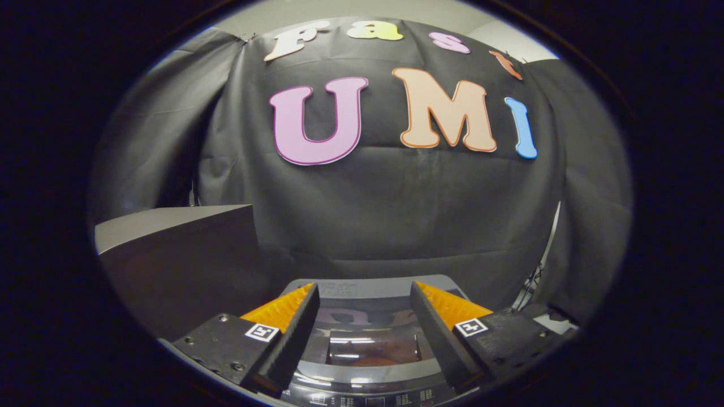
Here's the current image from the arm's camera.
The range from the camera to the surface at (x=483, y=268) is 53.4 cm.
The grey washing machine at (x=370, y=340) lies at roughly 20.9 cm from the camera.
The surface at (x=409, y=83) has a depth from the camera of 38.2 cm.
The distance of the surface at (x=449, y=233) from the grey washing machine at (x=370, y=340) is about 41.4 cm.
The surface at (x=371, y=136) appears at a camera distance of 44.4 cm.
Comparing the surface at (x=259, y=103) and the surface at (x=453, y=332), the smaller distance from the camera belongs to the surface at (x=453, y=332).
